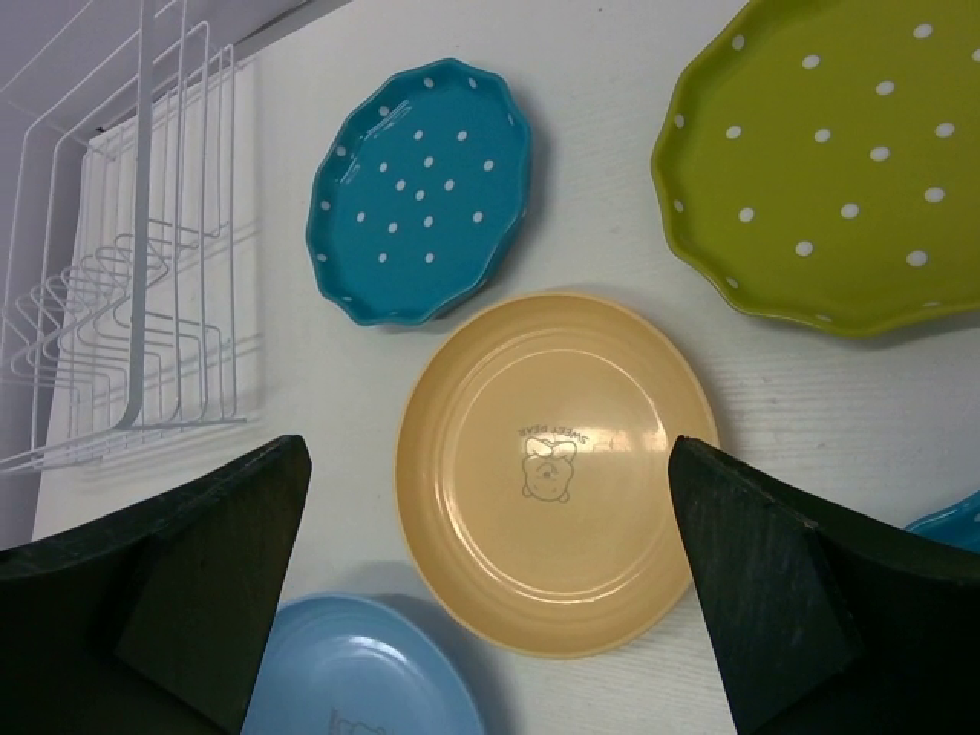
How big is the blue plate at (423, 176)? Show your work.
Actual size ≈ 19.1 cm
Edge pixels: (357, 322), (482, 71)
Apparent size = √((482 − 357)² + (322 − 71)²) = 280 px
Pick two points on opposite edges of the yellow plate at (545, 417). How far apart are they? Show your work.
Actual size ≈ 19.7 cm
Edge pixels: (517, 650), (585, 298)
Apparent size = √((585 − 517)² + (650 − 298)²) = 359 px
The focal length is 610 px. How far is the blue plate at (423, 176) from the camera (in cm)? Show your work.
Depth = focal length × actual size ÷ apparent size = 610 × 19.1 ÷ 280 = 41.6 cm
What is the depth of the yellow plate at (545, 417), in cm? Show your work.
Depth = focal length × actual size ÷ apparent size = 610 × 19.7 ÷ 359 = 33.5 cm
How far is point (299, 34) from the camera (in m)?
0.558
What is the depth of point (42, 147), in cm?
73.7
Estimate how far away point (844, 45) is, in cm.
30.0
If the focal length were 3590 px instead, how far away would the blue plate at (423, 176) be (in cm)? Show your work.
Depth = focal length × actual size ÷ apparent size = 3590 × 19.1 ÷ 280 = 244.9 cm
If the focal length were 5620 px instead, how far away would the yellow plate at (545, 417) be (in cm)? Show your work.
Depth = focal length × actual size ÷ apparent size = 5620 × 19.7 ÷ 359 = 308.4 cm
